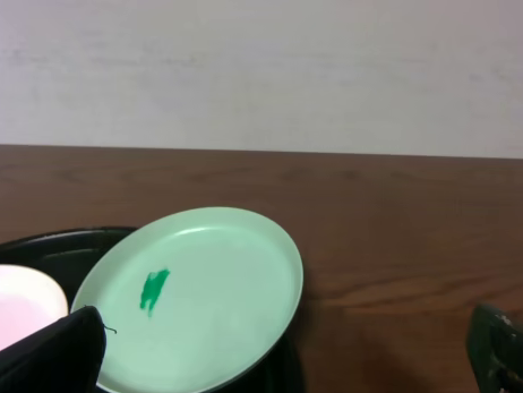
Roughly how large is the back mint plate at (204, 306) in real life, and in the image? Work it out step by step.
Real span ≈ 15.5 cm
Opposite edges: (114, 328), (301, 264)
Span in pixels = √((301 − 114)² + (328 − 264)²) = 198 px
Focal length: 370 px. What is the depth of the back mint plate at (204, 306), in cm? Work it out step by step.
Distance from the camera = focal length × real span / span in pixels = 370 × 15.5 / 198 = 29.0 cm
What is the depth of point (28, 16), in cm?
50.7
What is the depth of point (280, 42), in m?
0.52
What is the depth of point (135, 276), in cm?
32.8
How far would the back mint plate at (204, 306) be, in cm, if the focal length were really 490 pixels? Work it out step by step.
Distance from the camera = focal length × real span / span in pixels = 490 × 15.5 / 198 = 38.4 cm
